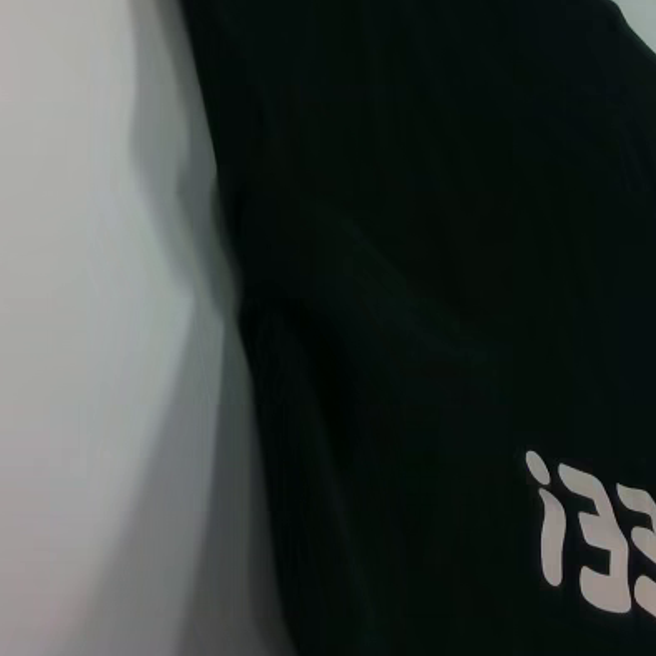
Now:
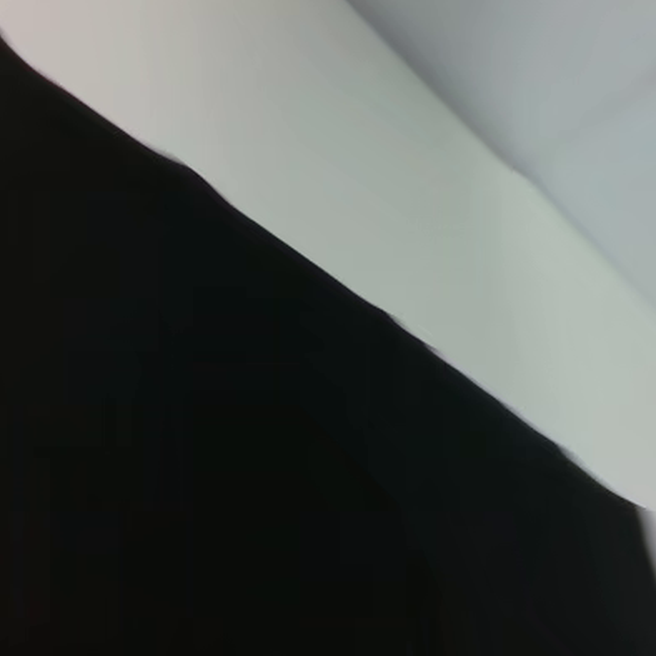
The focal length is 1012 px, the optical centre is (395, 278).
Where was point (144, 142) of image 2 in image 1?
out of view
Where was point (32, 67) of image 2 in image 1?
out of view
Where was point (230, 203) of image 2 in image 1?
out of view
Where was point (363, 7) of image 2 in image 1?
out of view
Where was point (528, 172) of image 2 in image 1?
out of view
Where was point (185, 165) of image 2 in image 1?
out of view
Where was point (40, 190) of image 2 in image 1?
out of view
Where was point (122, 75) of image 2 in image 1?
out of view
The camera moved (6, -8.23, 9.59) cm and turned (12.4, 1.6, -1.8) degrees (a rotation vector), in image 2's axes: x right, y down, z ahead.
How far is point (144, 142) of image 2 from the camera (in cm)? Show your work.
Same point in image 1: out of view, so can't triangulate
Estimated depth ≈ 45.6 cm
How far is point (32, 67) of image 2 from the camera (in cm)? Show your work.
Same point in image 1: out of view, so can't triangulate
Estimated depth ≈ 41.7 cm
